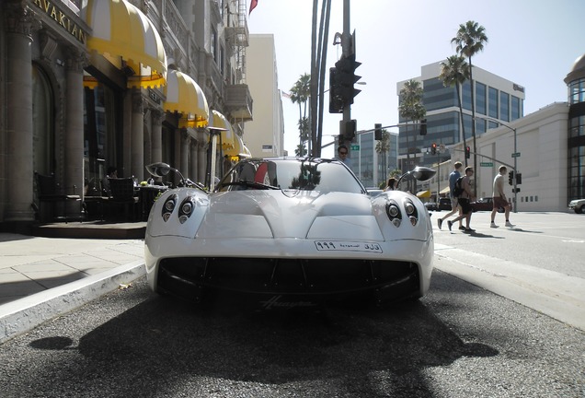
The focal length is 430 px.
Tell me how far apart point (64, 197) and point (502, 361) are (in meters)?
8.39

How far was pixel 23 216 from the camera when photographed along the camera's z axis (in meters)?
7.84

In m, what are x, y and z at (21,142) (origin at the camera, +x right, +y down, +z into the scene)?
(-4.89, -1.02, 7.79)

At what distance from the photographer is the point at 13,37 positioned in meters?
7.72

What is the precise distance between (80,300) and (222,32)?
28.7 metres

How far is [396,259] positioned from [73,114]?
940 centimetres

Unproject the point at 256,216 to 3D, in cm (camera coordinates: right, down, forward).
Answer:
(-24, 12, 280)

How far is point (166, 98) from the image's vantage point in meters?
15.6

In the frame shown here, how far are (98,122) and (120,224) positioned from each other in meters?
5.27

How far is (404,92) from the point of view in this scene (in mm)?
53344

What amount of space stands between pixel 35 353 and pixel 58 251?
383cm

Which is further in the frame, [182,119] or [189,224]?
[182,119]

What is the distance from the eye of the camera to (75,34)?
373 inches

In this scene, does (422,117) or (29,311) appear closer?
(29,311)

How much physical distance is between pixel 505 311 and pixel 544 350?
79 cm

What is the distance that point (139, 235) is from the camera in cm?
767

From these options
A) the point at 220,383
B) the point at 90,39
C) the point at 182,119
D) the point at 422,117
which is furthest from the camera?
the point at 422,117

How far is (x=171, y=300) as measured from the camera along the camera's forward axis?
3111mm

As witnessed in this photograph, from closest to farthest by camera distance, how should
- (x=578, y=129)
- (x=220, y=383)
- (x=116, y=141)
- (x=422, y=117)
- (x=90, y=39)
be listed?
(x=220, y=383) → (x=90, y=39) → (x=116, y=141) → (x=578, y=129) → (x=422, y=117)

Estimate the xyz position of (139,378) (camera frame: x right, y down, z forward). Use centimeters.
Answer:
(-64, 75, 181)

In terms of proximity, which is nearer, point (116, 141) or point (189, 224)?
point (189, 224)

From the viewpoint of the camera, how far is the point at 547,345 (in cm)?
230

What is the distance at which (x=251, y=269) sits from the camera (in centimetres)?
251
